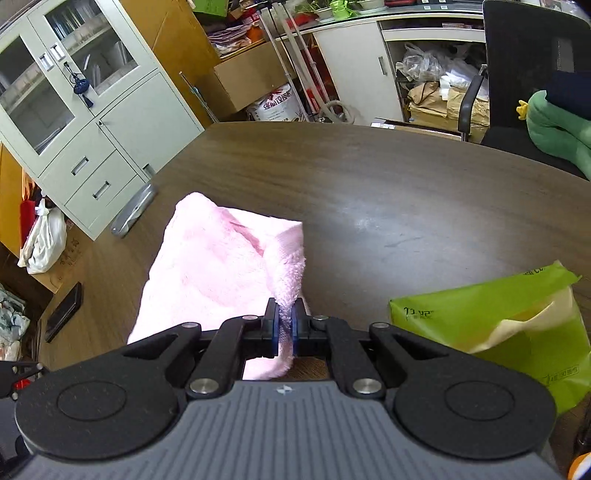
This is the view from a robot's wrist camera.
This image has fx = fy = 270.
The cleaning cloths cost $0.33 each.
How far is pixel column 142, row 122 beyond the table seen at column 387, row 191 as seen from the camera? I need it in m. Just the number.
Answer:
0.805
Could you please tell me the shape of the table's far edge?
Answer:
Curved
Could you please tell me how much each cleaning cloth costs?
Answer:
$0.33
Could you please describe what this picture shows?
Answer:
A black robotic gripper reaches toward a pink cloth on a dark brown table, with a green package nearby and white cabinets, a black chair and assorted clutter in the background.
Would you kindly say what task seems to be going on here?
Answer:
Handling or folding a pink cloth
